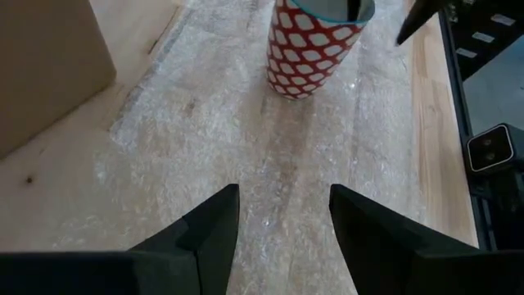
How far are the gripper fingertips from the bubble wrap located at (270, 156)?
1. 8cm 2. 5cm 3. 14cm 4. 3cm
3.
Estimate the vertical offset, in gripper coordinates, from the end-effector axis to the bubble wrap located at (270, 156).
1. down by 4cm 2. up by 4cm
1.
